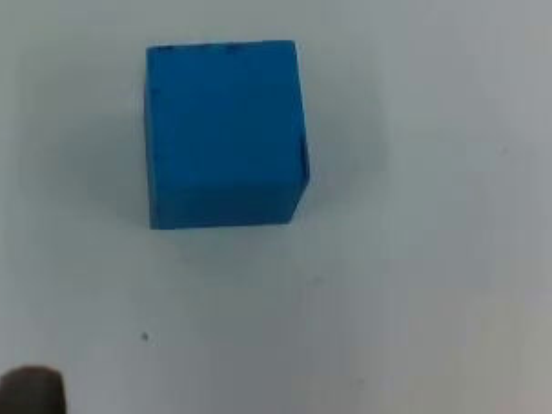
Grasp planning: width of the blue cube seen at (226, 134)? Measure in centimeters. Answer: About 5.0 cm, judging by the image.
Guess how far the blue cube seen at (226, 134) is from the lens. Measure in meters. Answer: Maybe 0.350 m.
